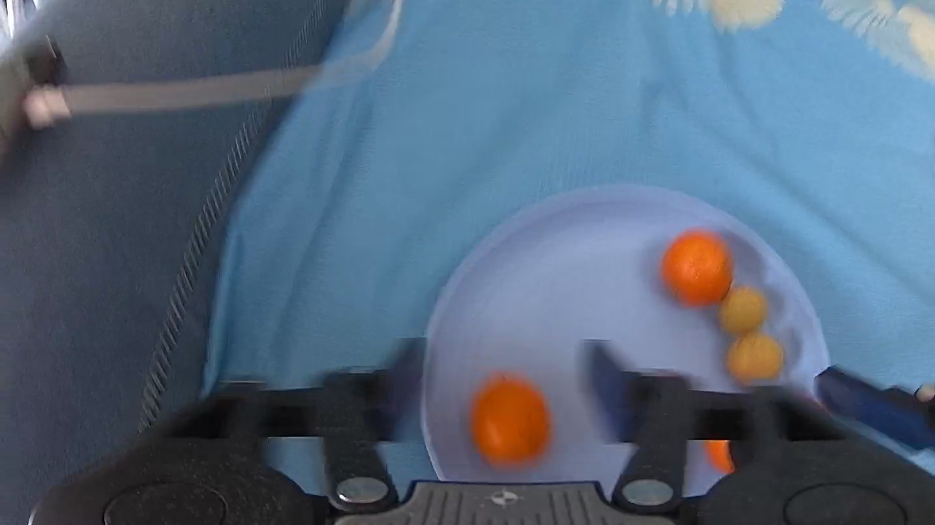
[request] How broad is the big orange @ 510,419, in cm? Reply in plain English.
[reply] The true width of the big orange @ 510,419 is 3.2 cm.
[request] Camera distance of the big orange @ 510,419, in cm? Reply in plain English.
[reply] In this image, the depth of the big orange @ 510,419 is roughly 17.8 cm.
[request] How far do you reckon the pale lilac plate @ 587,252 is from the big orange @ 510,419, in cm? Reply in plain English.
[reply] Taking depth into account, the pale lilac plate @ 587,252 and the big orange @ 510,419 are 9.7 cm apart.
